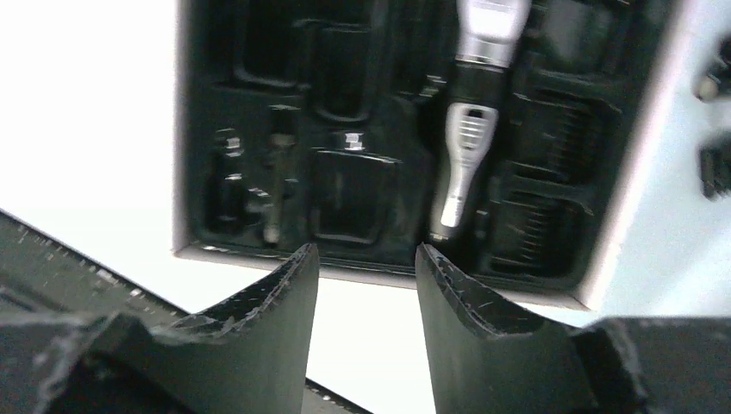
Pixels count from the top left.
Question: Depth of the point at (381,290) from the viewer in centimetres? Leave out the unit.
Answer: 29.5

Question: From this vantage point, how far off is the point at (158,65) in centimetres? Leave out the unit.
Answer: 24.9

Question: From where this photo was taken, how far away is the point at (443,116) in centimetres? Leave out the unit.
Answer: 21.6

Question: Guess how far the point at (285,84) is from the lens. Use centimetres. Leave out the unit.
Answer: 22.4

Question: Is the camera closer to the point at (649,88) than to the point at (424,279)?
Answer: No

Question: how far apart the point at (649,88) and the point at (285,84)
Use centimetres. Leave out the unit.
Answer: 20.7

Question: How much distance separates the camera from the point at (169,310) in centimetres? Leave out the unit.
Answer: 29.6

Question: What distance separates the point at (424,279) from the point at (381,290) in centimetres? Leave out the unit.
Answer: 17.2

